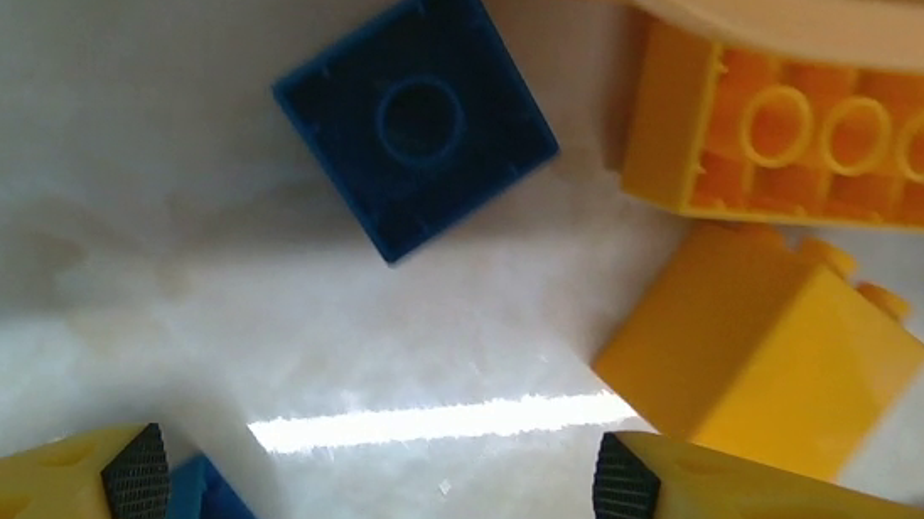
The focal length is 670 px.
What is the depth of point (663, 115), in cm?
11.3
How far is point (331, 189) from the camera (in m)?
0.119
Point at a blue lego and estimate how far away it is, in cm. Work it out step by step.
Location: (419, 117)
Opposite edges: (331, 176), (510, 58)
Span in pixels = √((510 − 331)² + (176 − 58)²) = 214 px
Physical span ≈ 3.0 cm
Depth = focal length × physical span ÷ span in pixels = 670 × 3.0 ÷ 214 = 9.4 cm
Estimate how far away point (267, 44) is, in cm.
11.1
